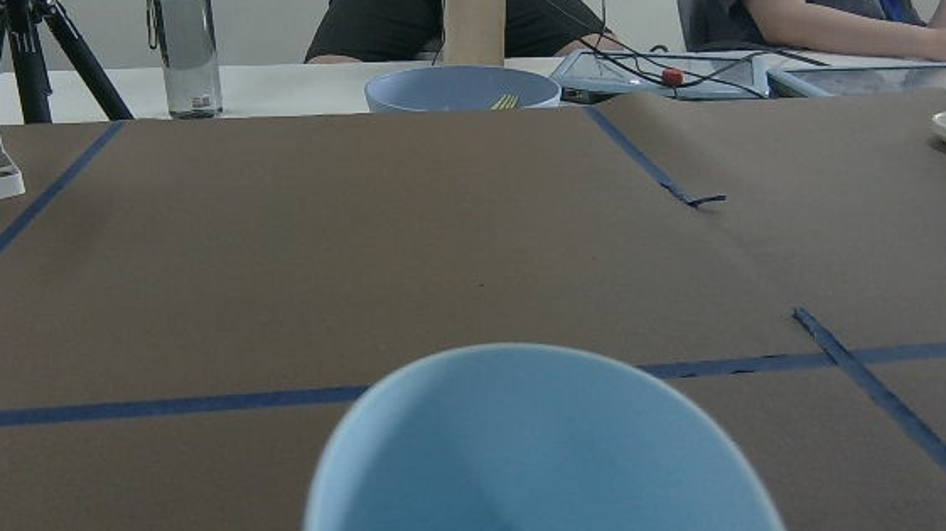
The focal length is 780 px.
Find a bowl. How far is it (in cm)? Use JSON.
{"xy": [425, 86], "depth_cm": 85.2}
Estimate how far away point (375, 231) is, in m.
0.452
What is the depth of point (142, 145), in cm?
59.9
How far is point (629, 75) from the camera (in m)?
1.106
